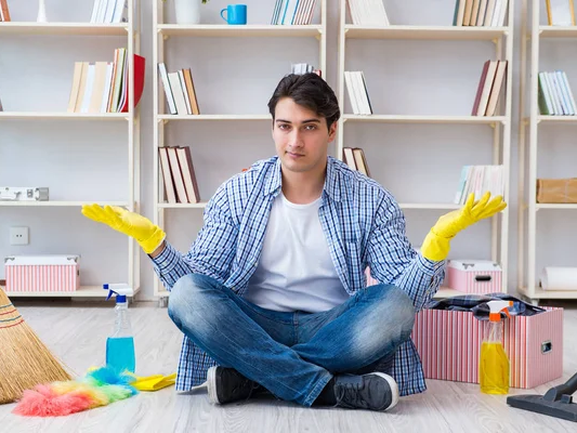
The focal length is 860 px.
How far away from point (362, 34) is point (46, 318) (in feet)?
6.41

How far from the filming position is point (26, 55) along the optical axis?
425 cm

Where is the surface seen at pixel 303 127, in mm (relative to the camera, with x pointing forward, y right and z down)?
(2226, 39, -231)

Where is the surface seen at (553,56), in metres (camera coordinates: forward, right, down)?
(4.27, 1.32, -0.79)

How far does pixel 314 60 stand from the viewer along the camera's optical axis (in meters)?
4.26

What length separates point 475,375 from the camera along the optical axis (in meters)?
2.47

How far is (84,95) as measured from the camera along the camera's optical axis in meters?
4.01

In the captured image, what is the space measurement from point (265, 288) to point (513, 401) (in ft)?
2.31

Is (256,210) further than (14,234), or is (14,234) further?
(14,234)

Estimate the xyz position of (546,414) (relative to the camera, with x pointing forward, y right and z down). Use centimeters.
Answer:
(209, 63, 48)

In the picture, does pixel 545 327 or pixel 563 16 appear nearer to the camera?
pixel 545 327

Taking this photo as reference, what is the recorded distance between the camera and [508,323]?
2389mm

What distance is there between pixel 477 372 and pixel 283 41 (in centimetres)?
228

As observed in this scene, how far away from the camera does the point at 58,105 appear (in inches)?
168

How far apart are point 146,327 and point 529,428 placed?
186 centimetres

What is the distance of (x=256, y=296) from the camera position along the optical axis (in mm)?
2327

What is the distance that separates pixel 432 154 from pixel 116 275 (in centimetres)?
170

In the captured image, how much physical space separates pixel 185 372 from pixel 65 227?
2218mm

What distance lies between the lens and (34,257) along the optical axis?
403 centimetres

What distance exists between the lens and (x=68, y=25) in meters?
3.96

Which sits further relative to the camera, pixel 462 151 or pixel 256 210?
pixel 462 151
